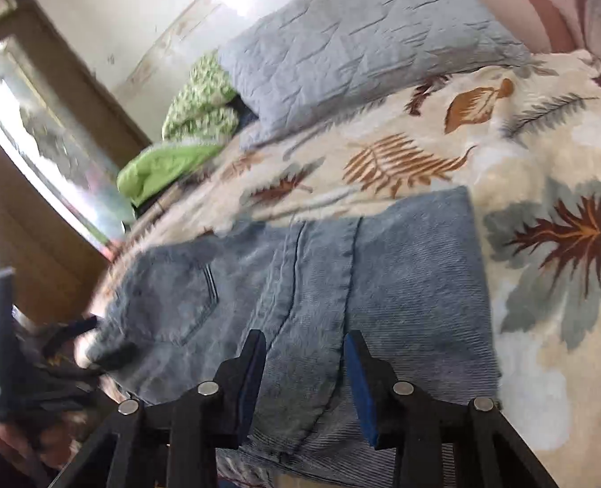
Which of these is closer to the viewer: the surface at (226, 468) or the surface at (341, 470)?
The surface at (341, 470) is closest.
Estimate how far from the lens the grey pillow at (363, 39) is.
Somewhere near 15.9 in.
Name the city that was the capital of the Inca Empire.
Cusco
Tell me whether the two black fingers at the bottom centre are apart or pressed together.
Apart
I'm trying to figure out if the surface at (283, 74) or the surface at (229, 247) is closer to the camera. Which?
That would be the surface at (229, 247).
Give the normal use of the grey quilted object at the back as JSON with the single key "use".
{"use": "resting the head on"}
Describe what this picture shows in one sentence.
A dark denim garment lies on a bed with a leaf-patterned cover, with a grey pillow and some green cloth behind it and black gripper fingers in the foreground.
